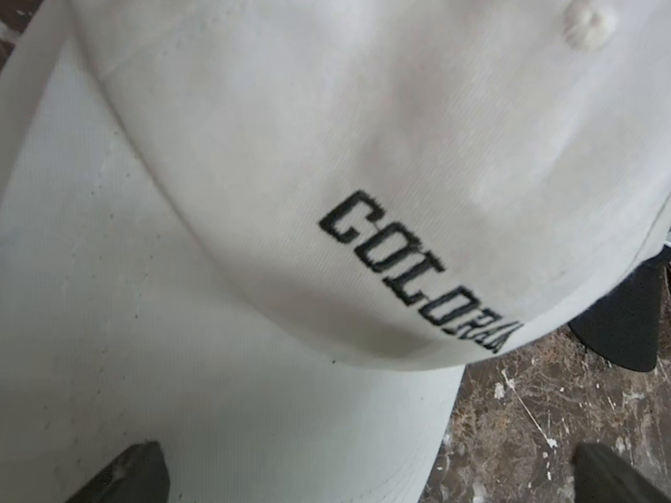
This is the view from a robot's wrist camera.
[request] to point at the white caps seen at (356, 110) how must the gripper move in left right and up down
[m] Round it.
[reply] 0.00 m left; 0.07 m up
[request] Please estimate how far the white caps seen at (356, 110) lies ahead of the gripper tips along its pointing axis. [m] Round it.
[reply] 0.02 m
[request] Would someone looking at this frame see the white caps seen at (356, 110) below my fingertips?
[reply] no
